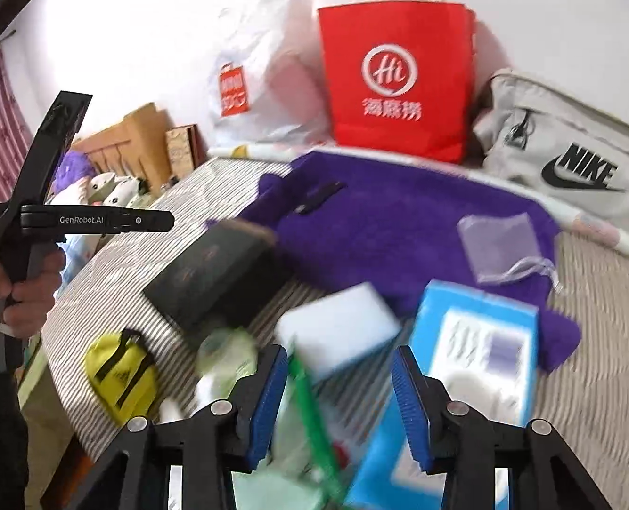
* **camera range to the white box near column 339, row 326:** 21 centimeters
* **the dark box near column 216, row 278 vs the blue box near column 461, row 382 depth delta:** 9 centimeters
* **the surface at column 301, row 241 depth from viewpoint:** 33 centimeters
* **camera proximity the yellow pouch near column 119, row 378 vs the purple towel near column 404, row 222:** the yellow pouch
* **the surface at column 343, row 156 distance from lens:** 42 centimeters
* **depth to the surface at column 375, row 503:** 10 centimeters
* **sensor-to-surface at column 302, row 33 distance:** 40 centimeters
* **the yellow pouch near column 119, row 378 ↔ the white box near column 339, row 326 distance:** 23 centimeters
